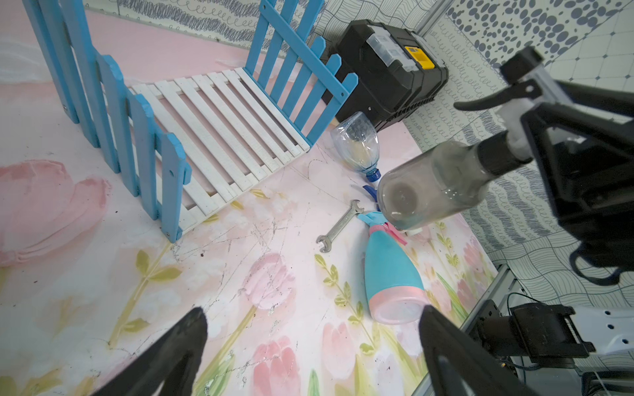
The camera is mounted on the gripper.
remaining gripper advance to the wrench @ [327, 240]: 9.6 in
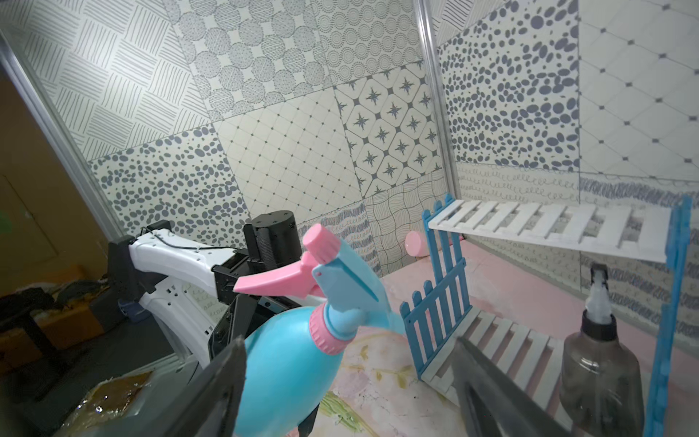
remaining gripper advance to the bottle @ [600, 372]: 5.2 in
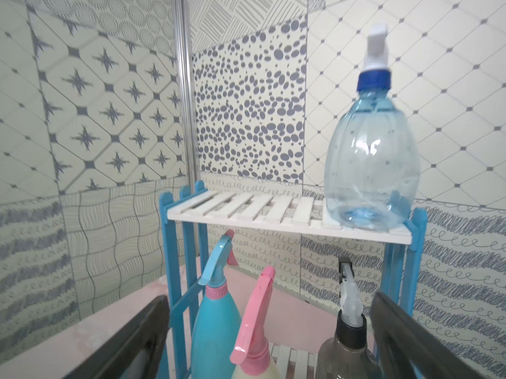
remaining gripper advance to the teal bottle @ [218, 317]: 4.8 in
